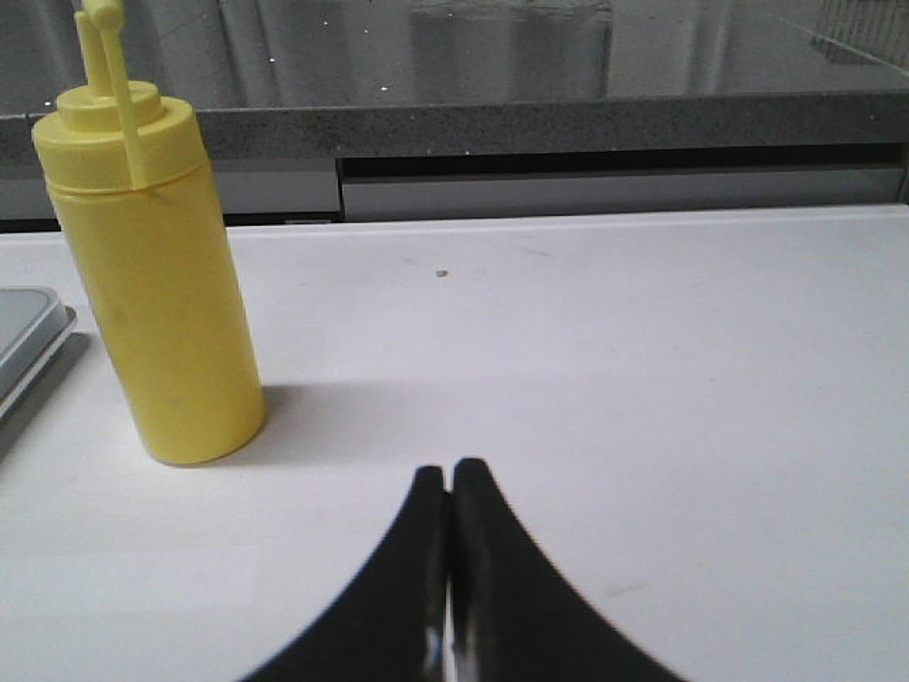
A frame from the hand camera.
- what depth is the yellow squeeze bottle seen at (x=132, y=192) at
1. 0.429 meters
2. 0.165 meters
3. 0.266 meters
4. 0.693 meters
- 3
